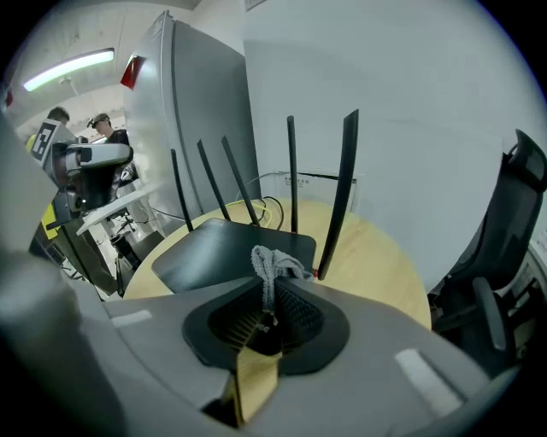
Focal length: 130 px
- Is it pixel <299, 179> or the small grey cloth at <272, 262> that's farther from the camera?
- Pixel <299, 179> is the farther one.
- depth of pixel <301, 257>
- 6.8 in or so.
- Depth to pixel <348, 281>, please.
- I'd estimate 6.8 in.
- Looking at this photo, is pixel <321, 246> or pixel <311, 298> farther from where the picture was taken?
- Probably pixel <321, 246>.
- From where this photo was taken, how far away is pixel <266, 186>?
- 22.6 in.
